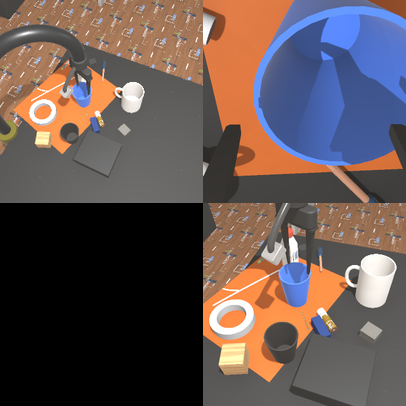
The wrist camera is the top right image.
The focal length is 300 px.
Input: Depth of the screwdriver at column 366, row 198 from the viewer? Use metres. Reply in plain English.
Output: Relative to the camera, the screwdriver at column 366, row 198 sits at a depth of 0.306 metres.
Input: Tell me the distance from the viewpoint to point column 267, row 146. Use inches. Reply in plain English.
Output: The z-distance from the camera to point column 267, row 146 is 11.0 inches.
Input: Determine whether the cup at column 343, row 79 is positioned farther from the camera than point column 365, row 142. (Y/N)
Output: Y
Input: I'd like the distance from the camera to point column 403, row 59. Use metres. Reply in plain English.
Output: Seen from the camera, point column 403, row 59 lies at a depth of 0.156 metres.
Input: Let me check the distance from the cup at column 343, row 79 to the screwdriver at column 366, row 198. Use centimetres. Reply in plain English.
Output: The distance from the cup at column 343, row 79 to the screwdriver at column 366, row 198 is 15.5 centimetres.
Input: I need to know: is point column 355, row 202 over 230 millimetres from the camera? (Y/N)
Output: Y
